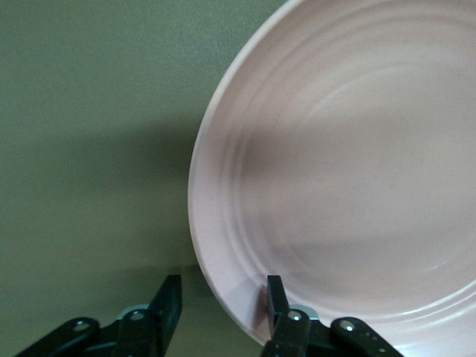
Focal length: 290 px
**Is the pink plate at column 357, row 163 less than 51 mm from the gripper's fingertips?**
No.

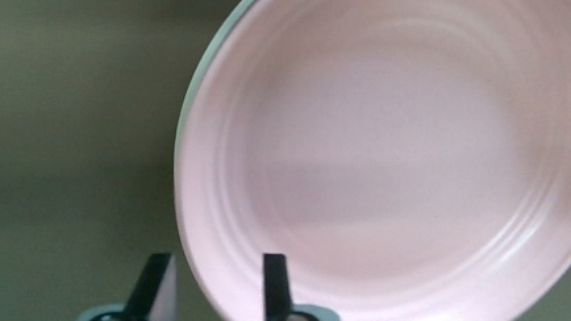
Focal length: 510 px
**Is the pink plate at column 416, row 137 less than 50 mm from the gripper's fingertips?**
No.

